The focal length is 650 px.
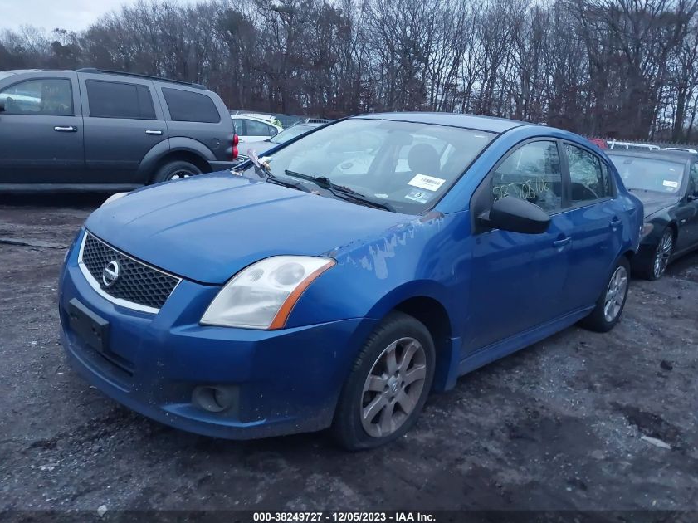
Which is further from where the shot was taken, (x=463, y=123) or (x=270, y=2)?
(x=270, y=2)

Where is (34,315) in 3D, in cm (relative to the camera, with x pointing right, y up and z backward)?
(-222, -38, -461)

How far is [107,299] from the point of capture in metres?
2.95

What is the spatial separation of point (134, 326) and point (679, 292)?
626cm

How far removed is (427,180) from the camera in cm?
366

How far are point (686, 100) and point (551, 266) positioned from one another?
40736 mm

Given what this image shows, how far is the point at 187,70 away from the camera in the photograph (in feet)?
179

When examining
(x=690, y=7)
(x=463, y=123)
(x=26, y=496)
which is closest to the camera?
(x=26, y=496)

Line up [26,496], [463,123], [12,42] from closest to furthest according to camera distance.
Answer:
[26,496] → [463,123] → [12,42]

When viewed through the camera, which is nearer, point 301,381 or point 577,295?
point 301,381

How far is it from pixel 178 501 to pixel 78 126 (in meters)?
6.81

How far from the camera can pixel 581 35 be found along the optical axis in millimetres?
42185

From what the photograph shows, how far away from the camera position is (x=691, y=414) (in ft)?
13.1

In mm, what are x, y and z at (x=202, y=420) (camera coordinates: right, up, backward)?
(-614, -664, -2727)

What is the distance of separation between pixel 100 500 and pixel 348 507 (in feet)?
3.36

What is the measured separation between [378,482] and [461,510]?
1.25 feet

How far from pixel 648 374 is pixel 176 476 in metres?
3.36

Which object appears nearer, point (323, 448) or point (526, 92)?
point (323, 448)

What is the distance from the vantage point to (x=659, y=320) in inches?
234

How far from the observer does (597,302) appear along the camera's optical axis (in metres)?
5.10

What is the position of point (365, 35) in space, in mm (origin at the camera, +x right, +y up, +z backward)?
(1174, 15988, -46168)

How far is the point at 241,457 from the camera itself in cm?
304

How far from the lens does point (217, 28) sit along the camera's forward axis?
171 feet
